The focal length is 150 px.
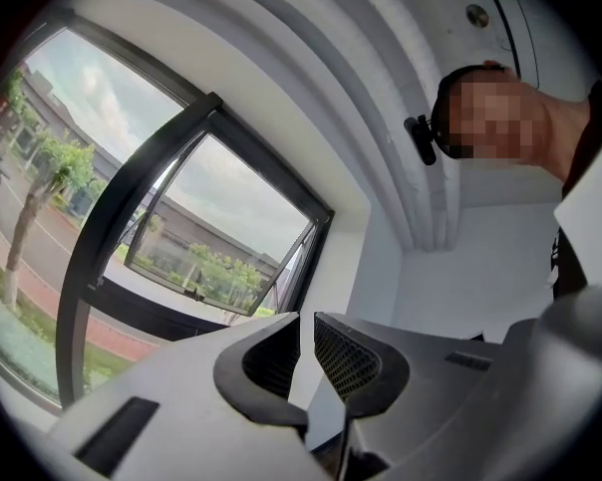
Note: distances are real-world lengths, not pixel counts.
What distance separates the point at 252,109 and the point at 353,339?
767 mm

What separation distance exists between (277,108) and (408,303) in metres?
1.71

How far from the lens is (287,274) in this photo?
0.96 metres

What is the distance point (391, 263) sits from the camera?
43.94 inches

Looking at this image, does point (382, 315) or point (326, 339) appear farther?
point (382, 315)

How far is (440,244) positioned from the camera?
3.744 ft

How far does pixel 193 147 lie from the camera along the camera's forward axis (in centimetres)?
52.8

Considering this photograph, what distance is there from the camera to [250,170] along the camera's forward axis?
738 mm

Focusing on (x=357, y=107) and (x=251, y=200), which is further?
(x=251, y=200)

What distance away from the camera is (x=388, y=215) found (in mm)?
1089

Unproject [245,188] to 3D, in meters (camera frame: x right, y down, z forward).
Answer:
(-0.293, -0.274, 0.754)

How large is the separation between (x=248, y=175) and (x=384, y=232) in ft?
3.11

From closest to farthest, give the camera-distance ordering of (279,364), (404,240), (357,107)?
(279,364), (357,107), (404,240)

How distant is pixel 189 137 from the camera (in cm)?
45.0

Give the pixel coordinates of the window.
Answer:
(217, 226)

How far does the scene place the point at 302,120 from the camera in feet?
1.59

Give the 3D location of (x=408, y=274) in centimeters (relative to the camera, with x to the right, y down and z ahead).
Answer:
(107.8, 34.3, 130.4)

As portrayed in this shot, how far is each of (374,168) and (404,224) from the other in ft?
1.99
